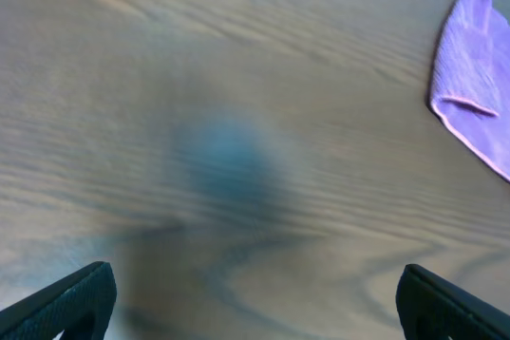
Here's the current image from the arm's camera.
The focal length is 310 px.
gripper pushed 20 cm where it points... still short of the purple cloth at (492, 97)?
Yep
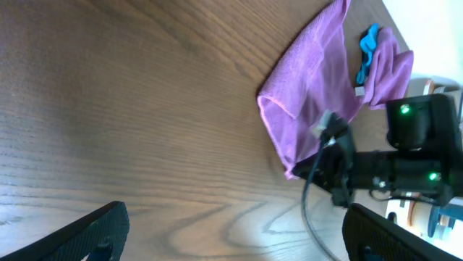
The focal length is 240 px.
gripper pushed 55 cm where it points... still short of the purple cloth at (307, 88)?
Nope
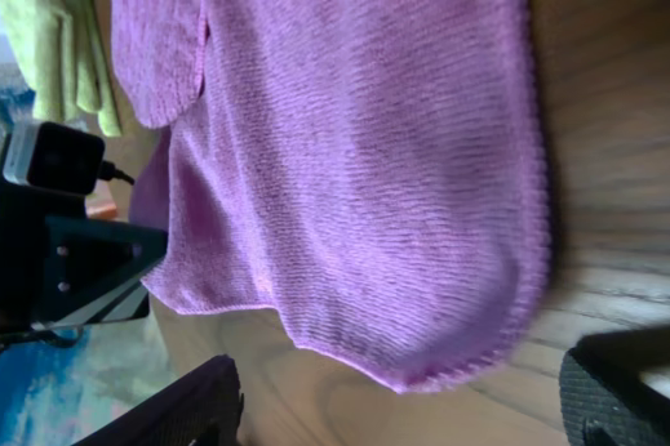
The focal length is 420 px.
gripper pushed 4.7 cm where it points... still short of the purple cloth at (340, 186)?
Yep
